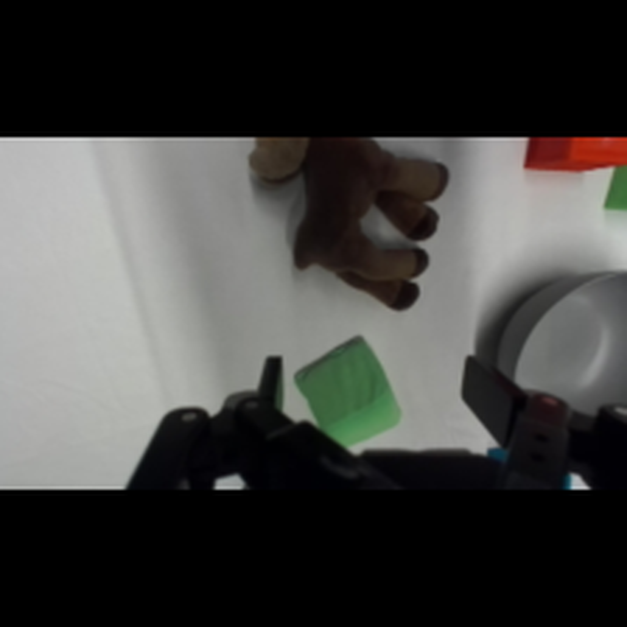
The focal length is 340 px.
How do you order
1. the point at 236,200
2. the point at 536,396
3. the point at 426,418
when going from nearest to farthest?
the point at 536,396, the point at 236,200, the point at 426,418

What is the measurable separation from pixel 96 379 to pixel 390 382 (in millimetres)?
295

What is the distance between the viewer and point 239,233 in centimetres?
30.5

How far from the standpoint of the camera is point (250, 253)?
1.019ft

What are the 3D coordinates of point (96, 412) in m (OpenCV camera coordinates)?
(-0.221, 0.097, 0.343)

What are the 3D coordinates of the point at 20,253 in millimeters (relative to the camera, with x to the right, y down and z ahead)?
(-259, -57, 299)

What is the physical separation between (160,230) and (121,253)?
41 mm

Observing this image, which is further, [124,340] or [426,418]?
[426,418]

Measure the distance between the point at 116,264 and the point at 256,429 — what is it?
278 millimetres

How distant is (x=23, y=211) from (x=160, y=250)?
0.116 m

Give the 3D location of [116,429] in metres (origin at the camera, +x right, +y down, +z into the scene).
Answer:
(-0.205, 0.116, 0.349)

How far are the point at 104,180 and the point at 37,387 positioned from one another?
21.3 centimetres

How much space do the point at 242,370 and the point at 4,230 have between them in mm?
239

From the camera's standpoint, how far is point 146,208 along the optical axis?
29.5 cm

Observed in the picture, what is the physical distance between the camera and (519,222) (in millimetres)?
319

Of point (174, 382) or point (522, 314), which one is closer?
point (522, 314)

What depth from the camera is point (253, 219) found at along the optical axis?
0.303m

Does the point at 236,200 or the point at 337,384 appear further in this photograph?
the point at 337,384

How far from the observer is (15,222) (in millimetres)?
292

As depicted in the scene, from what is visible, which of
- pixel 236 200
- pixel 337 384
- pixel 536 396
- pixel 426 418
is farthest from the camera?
pixel 426 418

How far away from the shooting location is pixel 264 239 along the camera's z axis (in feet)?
1.011

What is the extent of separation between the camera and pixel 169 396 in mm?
343

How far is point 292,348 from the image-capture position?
1.109 feet
